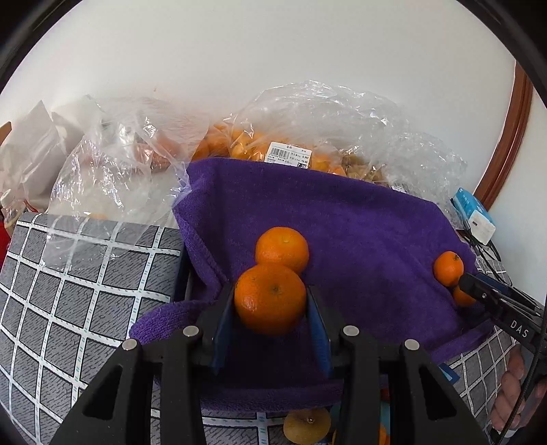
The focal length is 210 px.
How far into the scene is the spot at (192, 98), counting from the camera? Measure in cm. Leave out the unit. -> 28.4
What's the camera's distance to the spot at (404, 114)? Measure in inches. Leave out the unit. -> 11.7
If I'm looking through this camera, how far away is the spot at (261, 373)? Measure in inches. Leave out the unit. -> 4.2
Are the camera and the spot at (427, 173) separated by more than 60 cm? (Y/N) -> N
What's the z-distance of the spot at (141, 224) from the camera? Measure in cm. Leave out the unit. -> 16.2
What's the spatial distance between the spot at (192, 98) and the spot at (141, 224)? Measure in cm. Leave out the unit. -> 25.8
